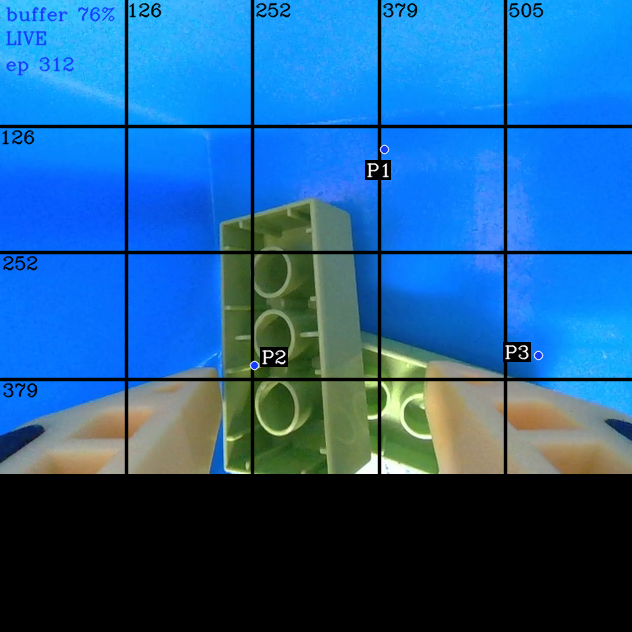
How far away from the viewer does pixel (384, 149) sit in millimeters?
112
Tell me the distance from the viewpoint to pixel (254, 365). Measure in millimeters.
112
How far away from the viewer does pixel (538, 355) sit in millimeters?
110
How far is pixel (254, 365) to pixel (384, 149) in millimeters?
74
